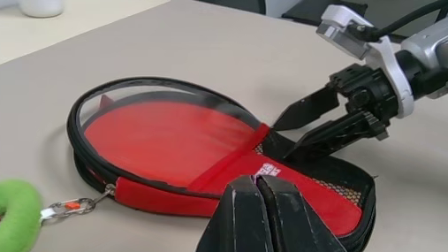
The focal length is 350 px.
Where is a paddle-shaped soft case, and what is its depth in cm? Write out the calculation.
Position in the image: (169, 140)
Endpoints: (68, 124), (374, 192)
Size in pixels = √((374 - 68)² + (192 - 124)²) = 313 px
Physical size ≈ 26.6 cm
Distance from the camera = focal length · physical size / size in pixels = 350 · 26.6 / 313 = 29.7 cm
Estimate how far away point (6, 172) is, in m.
0.294
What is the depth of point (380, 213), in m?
0.294
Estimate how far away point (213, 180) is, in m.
0.285
